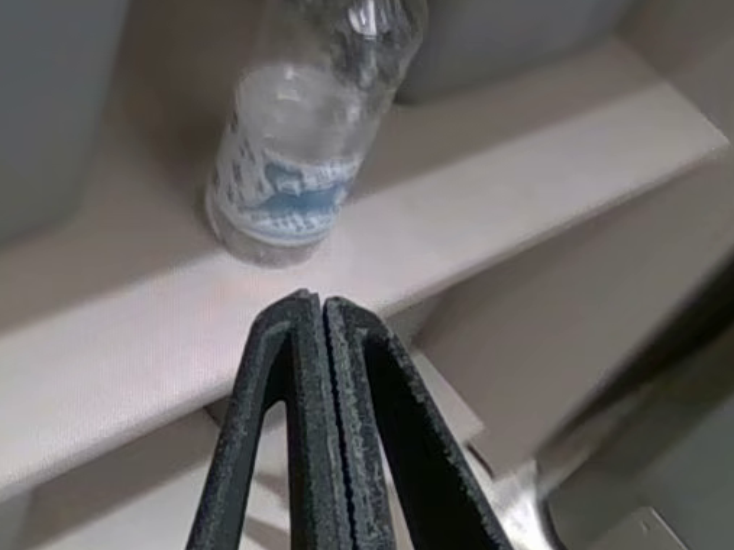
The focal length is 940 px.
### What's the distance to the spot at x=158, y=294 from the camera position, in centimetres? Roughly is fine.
I'd say 50 centimetres.

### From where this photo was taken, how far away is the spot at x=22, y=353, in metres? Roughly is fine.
It's about 0.44 metres away.

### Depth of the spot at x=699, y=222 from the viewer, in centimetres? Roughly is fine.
It's roughly 77 centimetres from the lens.

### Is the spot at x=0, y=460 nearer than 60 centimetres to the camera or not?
yes

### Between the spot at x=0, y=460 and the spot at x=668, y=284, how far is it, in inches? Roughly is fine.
It's about 23 inches.

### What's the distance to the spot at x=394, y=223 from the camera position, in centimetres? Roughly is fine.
The depth is 59 centimetres.

